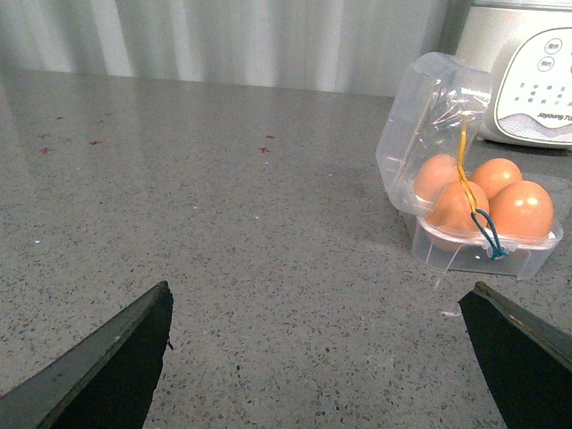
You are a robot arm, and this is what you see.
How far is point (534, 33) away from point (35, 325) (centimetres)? ~56.4 cm
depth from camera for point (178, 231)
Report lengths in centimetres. The depth is 29.2 cm.
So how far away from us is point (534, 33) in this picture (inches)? Maybe 16.4 in.
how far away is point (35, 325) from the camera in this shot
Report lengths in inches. The camera is 8.1 in from point (35, 325).
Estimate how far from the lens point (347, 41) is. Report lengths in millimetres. Point (347, 41) sits about 692 mm away.
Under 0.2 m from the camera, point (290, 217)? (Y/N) N.
